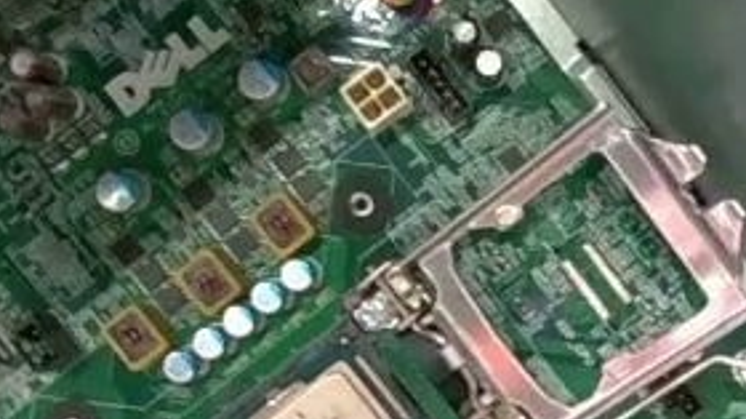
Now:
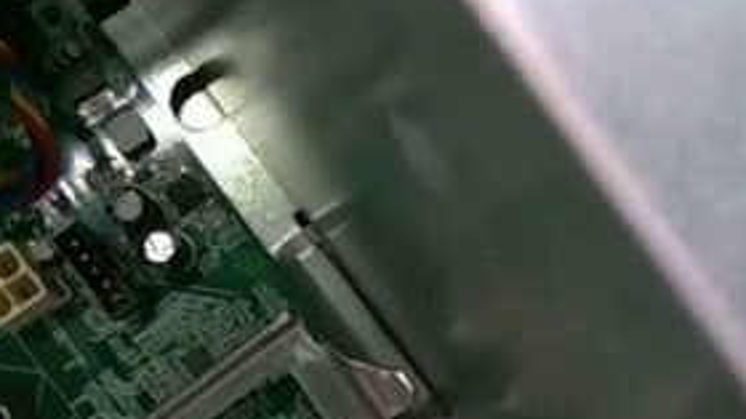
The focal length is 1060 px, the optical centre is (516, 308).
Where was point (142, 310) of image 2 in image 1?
[467, 119]
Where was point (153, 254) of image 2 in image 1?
[483, 69]
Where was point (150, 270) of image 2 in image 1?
[477, 84]
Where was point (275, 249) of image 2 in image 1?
[566, 69]
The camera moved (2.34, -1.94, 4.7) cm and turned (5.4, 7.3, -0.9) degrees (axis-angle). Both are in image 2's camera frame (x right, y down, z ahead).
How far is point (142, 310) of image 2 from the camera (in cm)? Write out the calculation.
Match in image 1: (467, 119)
Lens distortion: small
With the camera's turn undone = (467, 119) rotated by (-5.4, -7.3, 0.9) degrees = (334, 217)
Shift in x = 334 − 142 = 192 px
Pixels from centre = 334 − 516 = -182 px
Depth = (focal length × move right − pixels from centre × move ahead) ÷ shift = (1060 × 2.34 − (-182) × 4.7) ÷ 192 = (2480.4 − (-855.4)) ÷ 192 = 3335.8 ÷ 192 = 17.4 cm
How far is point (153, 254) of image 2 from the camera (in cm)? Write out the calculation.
Match in image 1: (483, 69)
Lens distortion: small
With the camera's turn undone = (483, 69) rotated by (-5.4, -7.3, 0.9) degrees = (351, 168)
Shift in x = 351 − 153 = 198 px
Pixels from centre = 351 − 516 = -165 px
Depth = (focal length × move right − pixels from centre × move ahead) ÷ shift = (1060 × 2.34 − (-165) × 4.7) ÷ 198 = (2480.4 − (-775.5)) ÷ 198 = 3255.9 ÷ 198 = 16.4 cm
